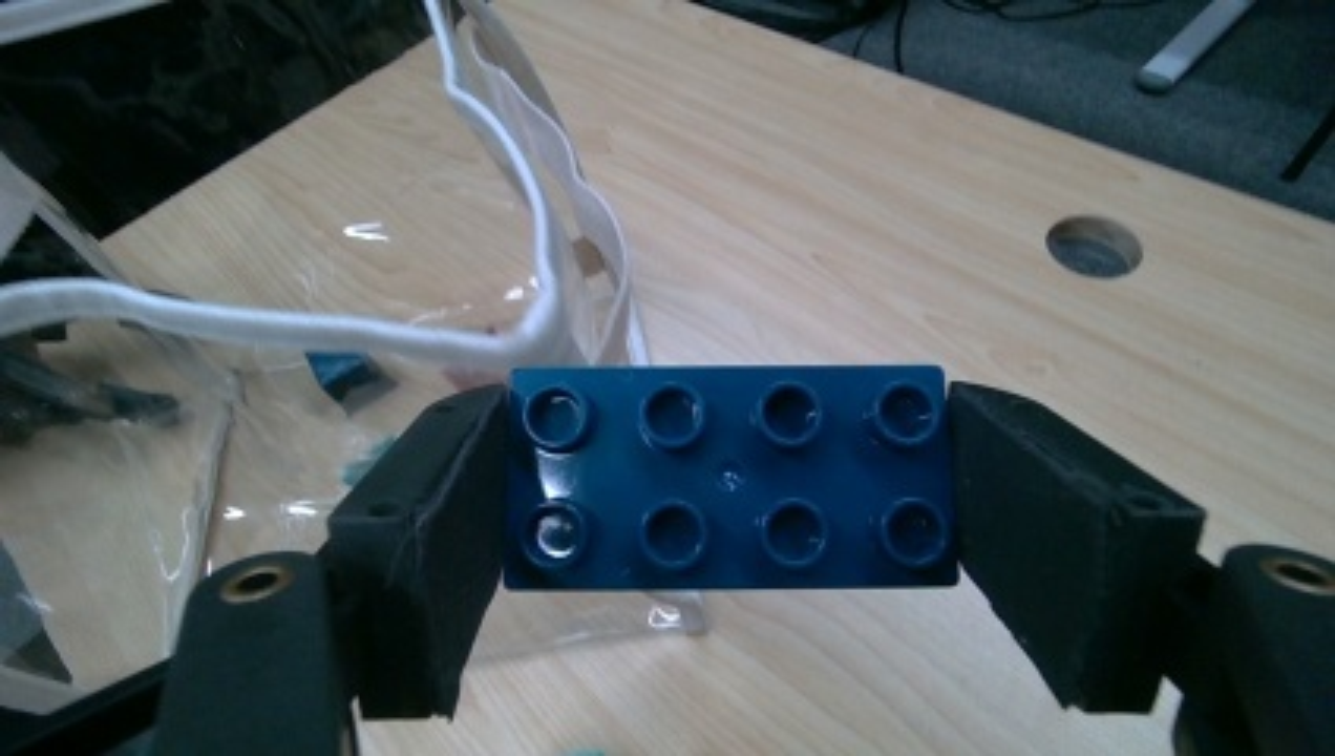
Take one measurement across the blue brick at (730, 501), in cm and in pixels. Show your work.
True size ≈ 3.0 cm
Edges: (730, 370), (730, 587)
Apparent size = 587 − 370 = 217 px
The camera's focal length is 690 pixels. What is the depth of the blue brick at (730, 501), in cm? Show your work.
Distance = focal length × true size ÷ apparent size = 690 × 3.0 ÷ 217 = 9.5 cm
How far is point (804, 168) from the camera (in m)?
0.45
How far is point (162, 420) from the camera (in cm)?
39.6
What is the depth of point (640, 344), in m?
0.38
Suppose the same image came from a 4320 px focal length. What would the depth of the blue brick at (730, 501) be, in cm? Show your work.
Distance = focal length × true size ÷ apparent size = 4320 × 3.0 ÷ 217 = 59.7 cm
